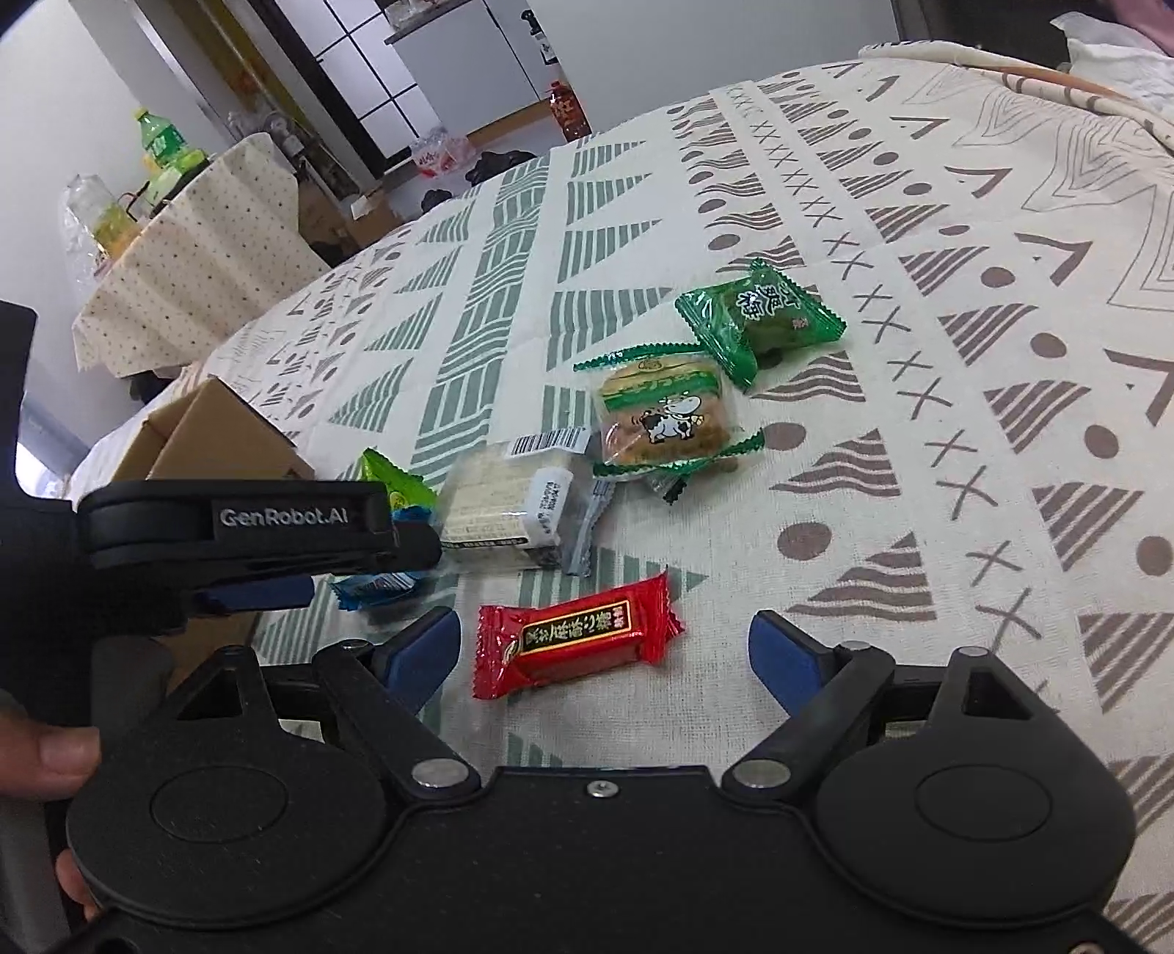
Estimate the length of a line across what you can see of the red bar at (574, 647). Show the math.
True size ≈ 2.5 cm
Endpoints: (566, 603), (580, 677)
Size in the image = √((580 - 566)² + (677 - 603)²) = 75 px
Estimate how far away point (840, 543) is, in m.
0.162
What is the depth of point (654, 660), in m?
0.159
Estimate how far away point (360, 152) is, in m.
2.676
